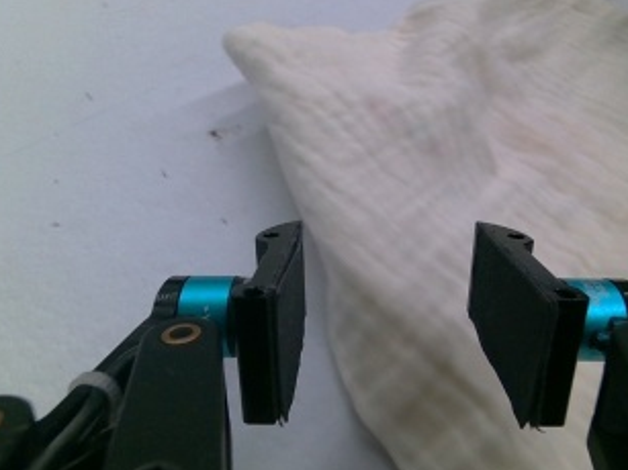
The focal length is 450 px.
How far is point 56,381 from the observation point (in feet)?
0.408

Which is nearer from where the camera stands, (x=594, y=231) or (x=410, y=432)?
(x=410, y=432)

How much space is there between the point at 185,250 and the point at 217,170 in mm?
36

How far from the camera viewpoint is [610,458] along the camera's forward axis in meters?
0.065

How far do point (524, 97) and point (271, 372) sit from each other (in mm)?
190

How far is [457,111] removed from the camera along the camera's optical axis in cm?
19.1

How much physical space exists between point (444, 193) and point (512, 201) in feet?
0.088

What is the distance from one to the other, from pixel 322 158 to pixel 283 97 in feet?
0.120

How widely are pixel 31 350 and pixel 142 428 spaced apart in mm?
96

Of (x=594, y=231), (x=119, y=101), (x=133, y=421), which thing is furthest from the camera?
(x=119, y=101)

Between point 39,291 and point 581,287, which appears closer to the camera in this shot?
point 581,287

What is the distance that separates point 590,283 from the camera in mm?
79

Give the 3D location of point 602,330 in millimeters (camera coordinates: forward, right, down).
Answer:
(73, 50, 16)

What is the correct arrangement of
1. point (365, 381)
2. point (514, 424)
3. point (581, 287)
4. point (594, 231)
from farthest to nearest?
point (594, 231), point (365, 381), point (514, 424), point (581, 287)

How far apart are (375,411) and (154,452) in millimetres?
83

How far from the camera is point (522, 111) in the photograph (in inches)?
7.82

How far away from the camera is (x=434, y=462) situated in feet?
0.371

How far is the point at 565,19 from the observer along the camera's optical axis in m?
0.241

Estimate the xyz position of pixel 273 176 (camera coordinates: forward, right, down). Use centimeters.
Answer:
(16.9, -1.5, -2.2)

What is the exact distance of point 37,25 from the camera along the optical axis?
21.7 centimetres

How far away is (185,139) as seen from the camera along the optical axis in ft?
0.586

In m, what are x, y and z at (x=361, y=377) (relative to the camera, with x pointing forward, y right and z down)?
(0.121, 0.013, 0.039)

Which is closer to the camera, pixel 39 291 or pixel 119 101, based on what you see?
pixel 39 291
